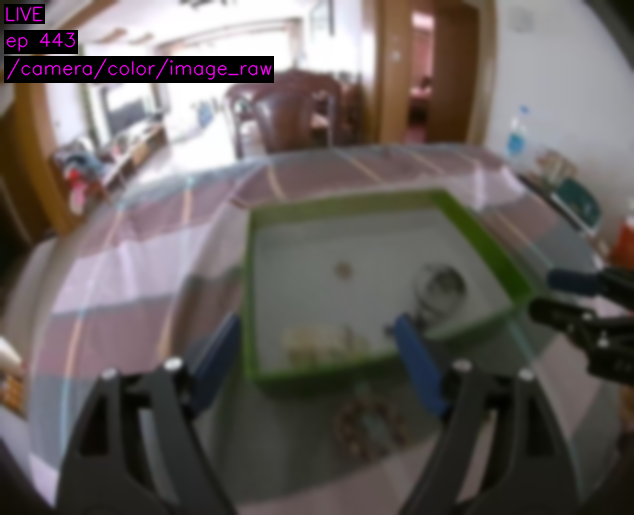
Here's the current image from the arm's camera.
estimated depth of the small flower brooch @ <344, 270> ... 12 inches
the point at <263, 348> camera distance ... 9 inches
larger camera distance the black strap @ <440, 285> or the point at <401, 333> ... the black strap @ <440, 285>
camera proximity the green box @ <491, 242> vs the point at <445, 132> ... the green box @ <491, 242>
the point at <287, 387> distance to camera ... 7 inches
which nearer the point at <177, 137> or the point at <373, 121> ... the point at <373, 121>
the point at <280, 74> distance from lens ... 28 inches
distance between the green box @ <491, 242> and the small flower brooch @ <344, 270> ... 7 inches
